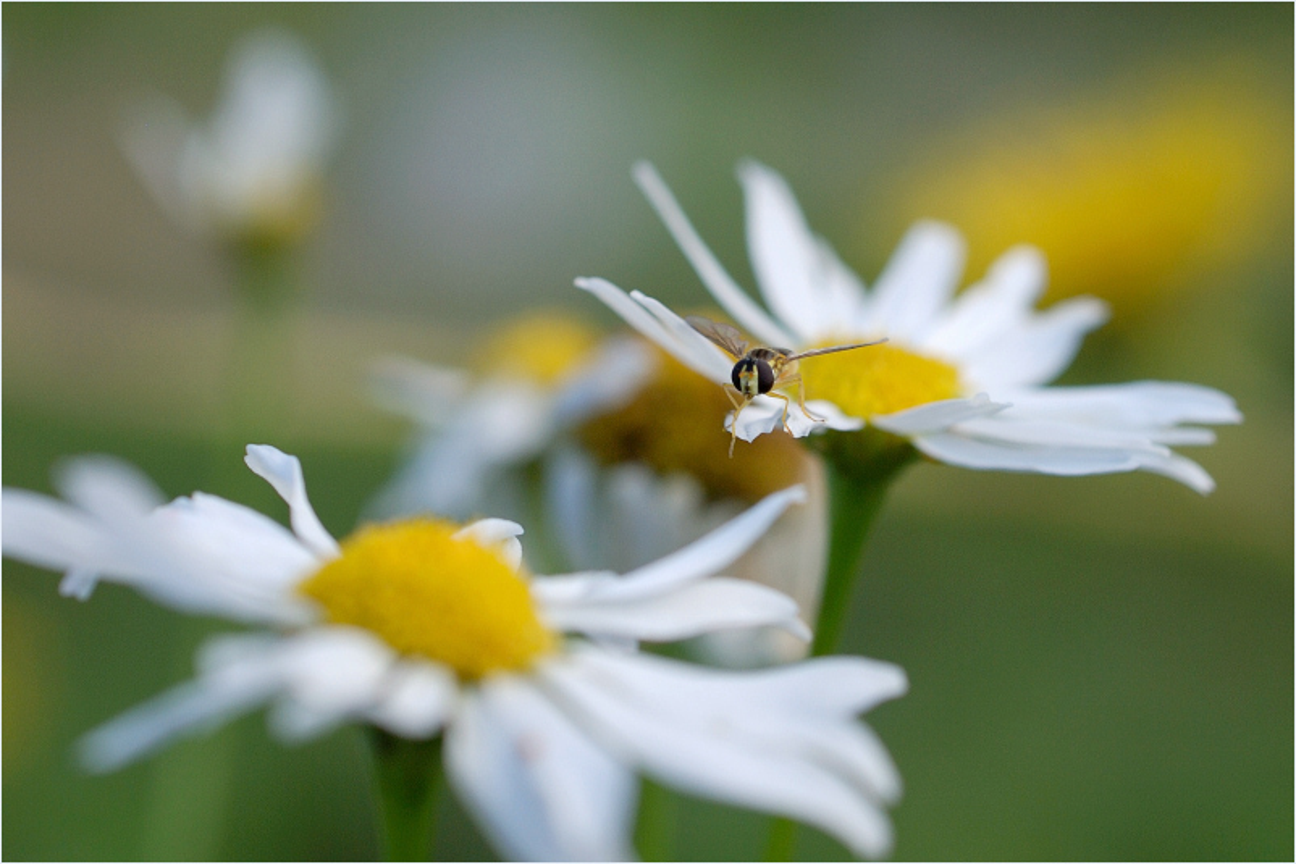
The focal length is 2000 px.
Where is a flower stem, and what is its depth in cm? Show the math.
Location: (847, 543)
Opposite edges: (821, 656), (865, 472)
Size in the image = sqrt((865 - 821)^2 + (656 - 472)^2) = 189 px
Actual size ≈ 1.1 cm
Depth = focal length * actual size / size in the image = 2000 * 1.1 / 189 = 11.6 cm
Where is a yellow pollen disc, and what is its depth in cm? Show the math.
Location: (433, 598)
Opposite edges: (330, 562), (556, 643)
Size in the image = sqrt((556 - 330)^2 + (643 - 562)^2) = 240 px
Actual size ≈ 1.1 cm
Depth = focal length * actual size / size in the image = 2000 * 1.1 / 240 = 9.2 cm
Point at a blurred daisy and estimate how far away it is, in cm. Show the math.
Location: (926, 351)
Opposite edges: (577, 283), (1207, 443)
Size in the image = sqrt((1207 - 577)^2 + (443 - 283)^2) = 650 px
Actual size ≈ 4.1 cm
Depth = focal length * actual size / size in the image = 2000 * 4.1 / 650 = 12.6 cm
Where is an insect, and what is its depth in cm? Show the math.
Location: (760, 369)
Opposite edges: (685, 320), (879, 344)
Size in the image = sqrt((879 - 685)^2 + (344 - 320)^2) = 195 px
Actual size ≈ 1.1 cm
Depth = focal length * actual size / size in the image = 2000 * 1.1 / 195 = 11.3 cm
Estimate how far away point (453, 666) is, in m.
0.088
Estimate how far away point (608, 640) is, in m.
0.094
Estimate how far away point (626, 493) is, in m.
0.159
